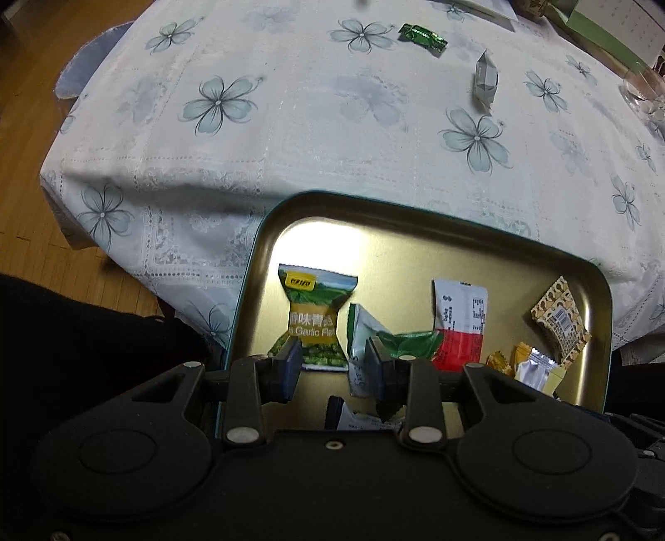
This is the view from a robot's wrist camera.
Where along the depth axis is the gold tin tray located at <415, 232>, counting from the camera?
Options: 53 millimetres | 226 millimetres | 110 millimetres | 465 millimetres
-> 226 millimetres
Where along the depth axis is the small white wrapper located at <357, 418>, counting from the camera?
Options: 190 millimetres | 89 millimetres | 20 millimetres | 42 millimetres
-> 190 millimetres
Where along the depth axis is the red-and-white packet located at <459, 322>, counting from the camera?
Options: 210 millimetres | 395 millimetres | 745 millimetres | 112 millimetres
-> 210 millimetres
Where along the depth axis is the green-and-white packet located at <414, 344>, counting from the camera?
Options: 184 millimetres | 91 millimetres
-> 184 millimetres
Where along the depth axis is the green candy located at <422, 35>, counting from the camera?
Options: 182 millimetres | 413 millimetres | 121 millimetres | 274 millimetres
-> 274 millimetres
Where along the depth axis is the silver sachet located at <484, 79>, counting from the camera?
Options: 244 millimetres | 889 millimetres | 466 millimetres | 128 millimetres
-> 244 millimetres
